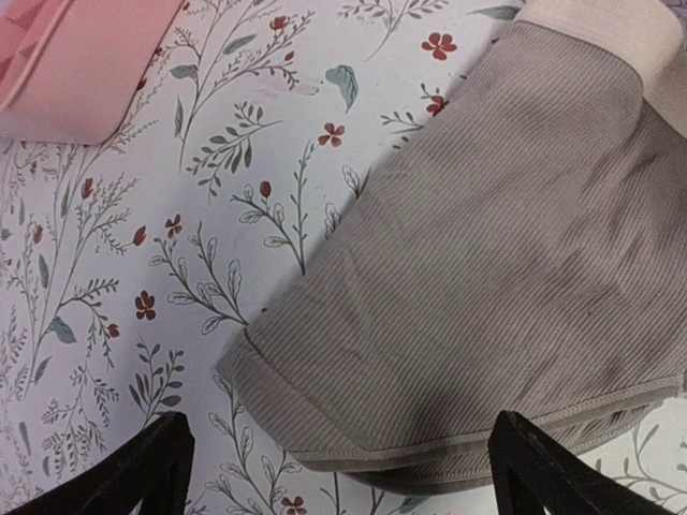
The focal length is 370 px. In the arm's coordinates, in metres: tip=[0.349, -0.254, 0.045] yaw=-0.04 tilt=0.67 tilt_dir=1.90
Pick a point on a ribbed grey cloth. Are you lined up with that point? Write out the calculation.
Ribbed grey cloth: at (501, 270)
Spot straight below the gripper: (364, 412)
Error right in the image ~ 0.048 m
Error up in the image ~ 0.048 m
Image right, in the arm's axes = (cos(yaw), sin(yaw)) = (cos(-0.04), sin(-0.04)) = (0.999, -0.040)
Image up, in the arm's axes = (-sin(yaw), cos(yaw)) = (0.040, 0.999)
Move = error right * image right + error up * image up = 0.048 * (0.999, -0.040) + 0.048 * (0.040, 0.999) = (0.050, 0.046) m
New position = tip + move = (0.349, -0.254) + (0.050, 0.046) = (0.399, -0.208) m
Distance to move = sqrt(0.050**2 + 0.046**2) = 0.068 m
Lined up (within 0.02 m)? 0.068 >= 0.02, so no
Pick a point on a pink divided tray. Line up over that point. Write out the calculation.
Pink divided tray: at (75, 56)
Spot straight below the gripper: (364, 412)
Error right in the image ~ -0.150 m
Error up in the image ~ 0.169 m
Image right, in the arm's axes = (cos(yaw), sin(yaw)) = (cos(-0.04), sin(-0.04)) = (0.999, -0.040)
Image up, in the arm's axes = (-sin(yaw), cos(yaw)) = (0.040, 0.999)
Move = error right * image right + error up * image up = -0.150 * (0.999, -0.040) + 0.169 * (0.040, 0.999) = (-0.143, 0.175) m
New position = tip + move = (0.349, -0.254) + (-0.143, 0.175) = (0.206, -0.079) m
Distance to move = sqrt((-0.143)**2 + 0.175**2) = 0.226 m
Lined up to begin with (within 0.02 m)? 0.226 >= 0.02, so no
